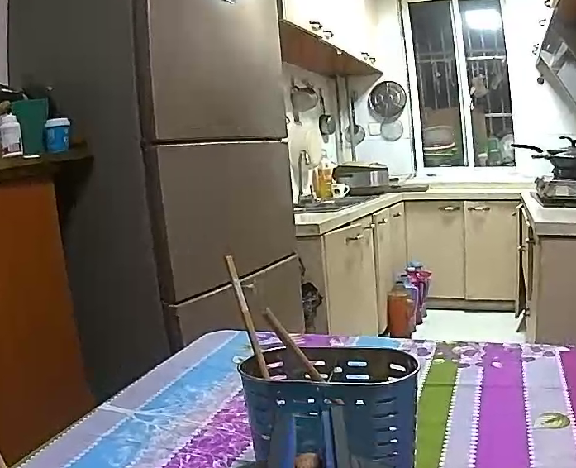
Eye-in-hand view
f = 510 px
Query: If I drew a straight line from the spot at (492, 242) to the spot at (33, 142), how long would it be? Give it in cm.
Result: 277.9 cm
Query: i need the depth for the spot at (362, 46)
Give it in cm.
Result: About 311.2 cm.
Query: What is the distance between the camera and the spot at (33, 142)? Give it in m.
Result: 1.021 m.
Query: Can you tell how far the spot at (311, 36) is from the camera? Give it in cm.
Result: Looks like 240.7 cm.
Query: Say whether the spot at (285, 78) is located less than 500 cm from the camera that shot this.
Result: yes
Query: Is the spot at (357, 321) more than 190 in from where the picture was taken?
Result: no
